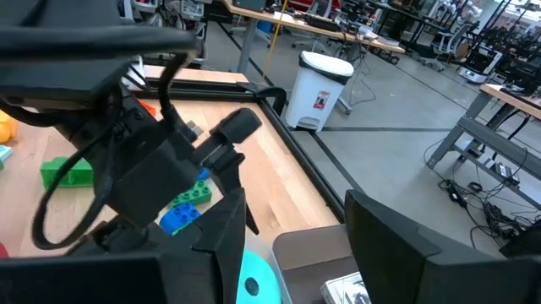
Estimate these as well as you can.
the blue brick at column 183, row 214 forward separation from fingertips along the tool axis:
22.8 cm
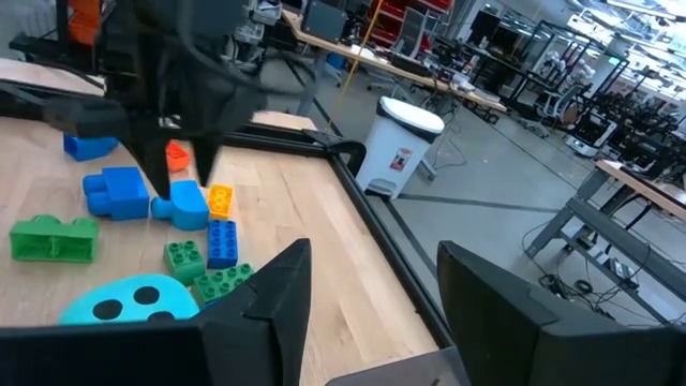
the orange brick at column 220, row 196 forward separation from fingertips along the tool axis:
34.0 cm
